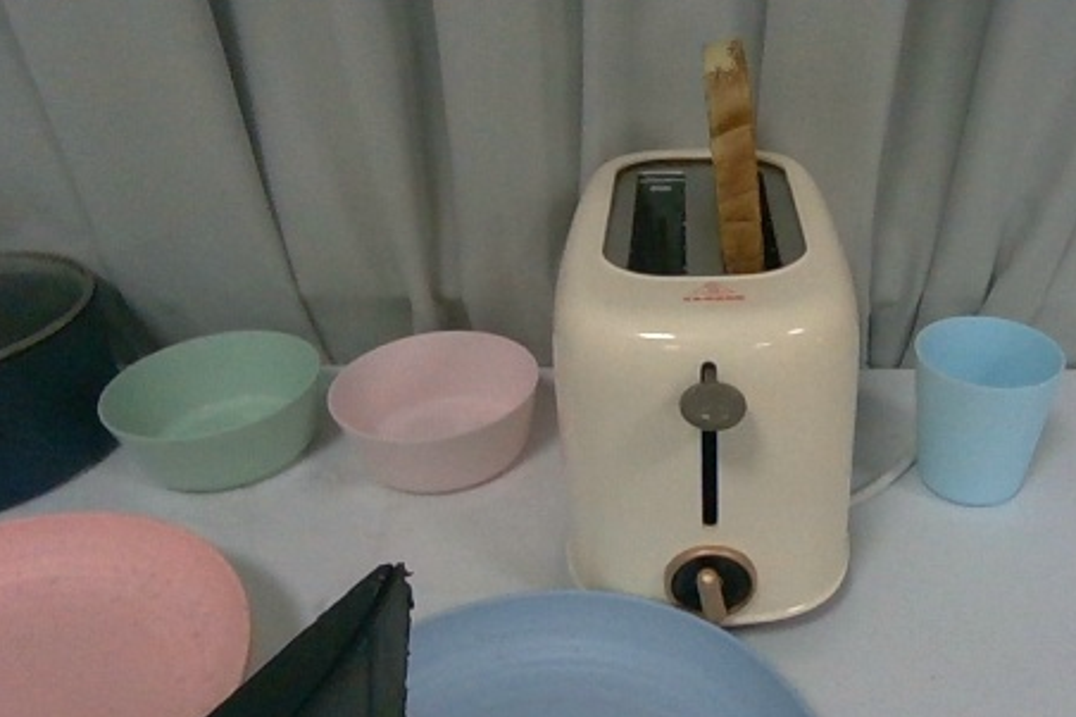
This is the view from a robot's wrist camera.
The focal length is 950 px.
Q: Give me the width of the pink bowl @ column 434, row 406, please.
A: 11.5 centimeters.
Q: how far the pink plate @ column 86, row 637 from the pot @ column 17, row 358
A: 15.9 centimeters.
